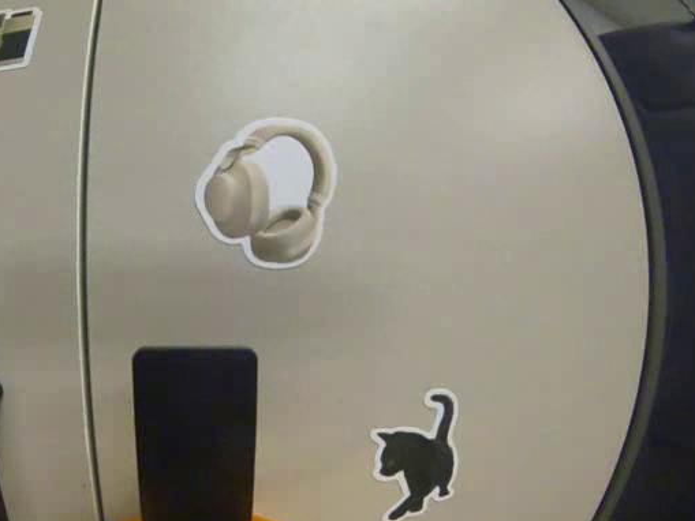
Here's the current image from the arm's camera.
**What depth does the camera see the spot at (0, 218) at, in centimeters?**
10.6 cm

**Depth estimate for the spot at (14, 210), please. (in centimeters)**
10.7 cm

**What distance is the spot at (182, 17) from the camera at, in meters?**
0.134 m

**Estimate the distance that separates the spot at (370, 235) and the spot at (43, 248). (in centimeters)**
10.5 cm

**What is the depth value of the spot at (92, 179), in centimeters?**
11.7 cm

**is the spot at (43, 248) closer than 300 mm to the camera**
yes

